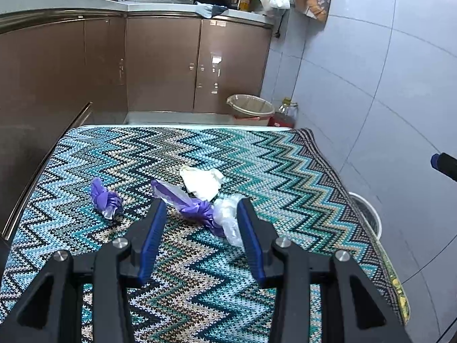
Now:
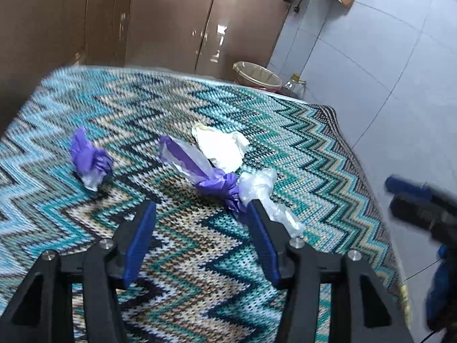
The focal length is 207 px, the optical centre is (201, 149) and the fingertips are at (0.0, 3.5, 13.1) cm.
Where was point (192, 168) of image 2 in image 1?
[176, 200]
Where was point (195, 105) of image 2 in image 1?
[183, 150]
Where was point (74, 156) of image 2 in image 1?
[94, 198]
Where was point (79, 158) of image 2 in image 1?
[98, 199]
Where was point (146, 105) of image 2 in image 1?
[144, 155]
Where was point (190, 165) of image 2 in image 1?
[174, 198]
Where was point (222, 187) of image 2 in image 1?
[197, 211]
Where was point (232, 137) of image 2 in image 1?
[211, 173]
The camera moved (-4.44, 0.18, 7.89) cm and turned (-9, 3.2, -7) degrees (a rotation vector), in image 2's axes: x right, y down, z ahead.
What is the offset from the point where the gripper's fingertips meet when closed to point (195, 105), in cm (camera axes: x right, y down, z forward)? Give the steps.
Match in image 1: (183, 150)
Lens distortion: small
With the camera's turn undone = (183, 150) rotated by (9, -3.2, 7) degrees = (173, 114)
Disparity in x = 173 − 195 = -22 px
Pixels from centre = 173 − 201 = -28 px
Depth = (focal length × move right − pixels from centre × move ahead) / disparity = (207 × (-4.44) − (-28) × 7.89) / (-22) = (-919.08 − (-220.92)) / (-22) = -698.16 / (-22) = 31.7 cm
Right of the camera ≈ -0.9 cm
Down from the camera ≈ -6.9 cm
Offset = (right, down, depth) − fingertips = (-0.9, -6.9, 31.7) − (0.0, 3.5, 13.1) = (-0.9, -10.4, 18.6) cm
Would the fingertips close on that exact spot? no
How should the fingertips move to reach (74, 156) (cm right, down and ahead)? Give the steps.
Match in image 1: (94, 198)
Lens distortion: too large to triangulate
Estimated depth ≈ 16.8 cm
Right of the camera ≈ -12.0 cm
Down from the camera ≈ 0.7 cm
Offset = (right, down, depth) − fingertips = (-12.0, 0.7, 16.8) − (0.0, 3.5, 13.1) = (-12.0, -2.8, 3.7) cm
Would the fingertips close on that exact spot? no
